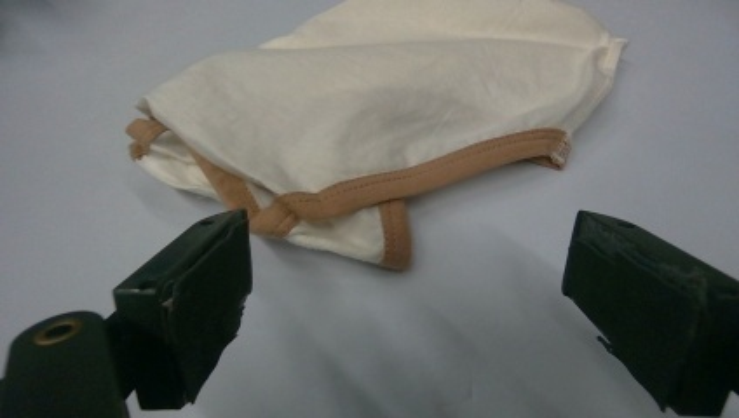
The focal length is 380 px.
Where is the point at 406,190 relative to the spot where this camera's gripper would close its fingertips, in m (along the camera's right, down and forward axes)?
(0.006, -0.013, 0.032)

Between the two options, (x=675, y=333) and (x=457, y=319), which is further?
(x=457, y=319)

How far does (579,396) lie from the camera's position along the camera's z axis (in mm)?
112

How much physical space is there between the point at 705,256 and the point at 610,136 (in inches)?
2.62

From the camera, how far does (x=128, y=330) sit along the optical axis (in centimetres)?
6.1

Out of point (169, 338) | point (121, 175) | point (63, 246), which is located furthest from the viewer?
point (121, 175)

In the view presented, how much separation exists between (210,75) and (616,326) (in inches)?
6.63

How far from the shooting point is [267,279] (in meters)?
0.139

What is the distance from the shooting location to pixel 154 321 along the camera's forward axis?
61 mm

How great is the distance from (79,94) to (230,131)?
13.1cm

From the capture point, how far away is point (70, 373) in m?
0.051

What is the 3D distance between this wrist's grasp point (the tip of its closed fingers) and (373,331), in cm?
3.8

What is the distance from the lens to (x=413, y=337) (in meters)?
0.125

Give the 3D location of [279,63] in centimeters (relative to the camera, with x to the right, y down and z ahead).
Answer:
(-4.0, -6.5, 17.0)

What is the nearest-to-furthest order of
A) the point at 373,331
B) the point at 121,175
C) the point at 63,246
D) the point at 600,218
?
the point at 600,218 < the point at 373,331 < the point at 63,246 < the point at 121,175

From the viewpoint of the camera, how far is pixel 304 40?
0.204 metres

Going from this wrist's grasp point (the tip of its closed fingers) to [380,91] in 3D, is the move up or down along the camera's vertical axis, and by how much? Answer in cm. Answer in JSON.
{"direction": "up", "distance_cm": 5.7}

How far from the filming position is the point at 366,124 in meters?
0.155

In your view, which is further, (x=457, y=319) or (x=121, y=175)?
(x=121, y=175)

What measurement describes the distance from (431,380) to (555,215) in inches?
3.30

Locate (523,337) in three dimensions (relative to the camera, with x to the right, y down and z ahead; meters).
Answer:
(0.051, 0.042, 0.124)

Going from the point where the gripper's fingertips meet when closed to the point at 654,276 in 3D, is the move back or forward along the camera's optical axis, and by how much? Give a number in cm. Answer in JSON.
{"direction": "back", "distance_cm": 4.5}

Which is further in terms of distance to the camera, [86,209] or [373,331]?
[86,209]

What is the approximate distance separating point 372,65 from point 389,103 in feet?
0.076

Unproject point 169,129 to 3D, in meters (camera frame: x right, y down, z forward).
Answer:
(-0.080, -0.032, 0.152)

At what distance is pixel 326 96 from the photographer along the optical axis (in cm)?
16.0

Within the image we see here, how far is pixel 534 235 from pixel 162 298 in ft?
0.428
